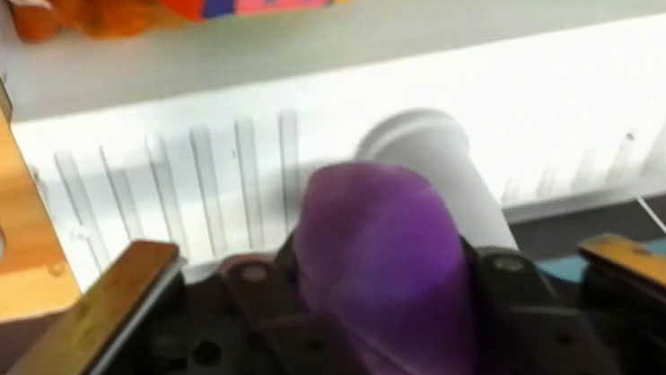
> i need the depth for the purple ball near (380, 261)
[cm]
13.3 centimeters.
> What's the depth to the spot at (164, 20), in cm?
26.8 centimeters.
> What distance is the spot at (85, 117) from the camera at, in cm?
23.5 centimeters.
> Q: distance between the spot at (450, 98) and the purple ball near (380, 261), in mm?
154 millimeters.
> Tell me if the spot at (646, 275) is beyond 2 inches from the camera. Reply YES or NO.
YES.
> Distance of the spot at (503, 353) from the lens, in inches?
4.1 inches.
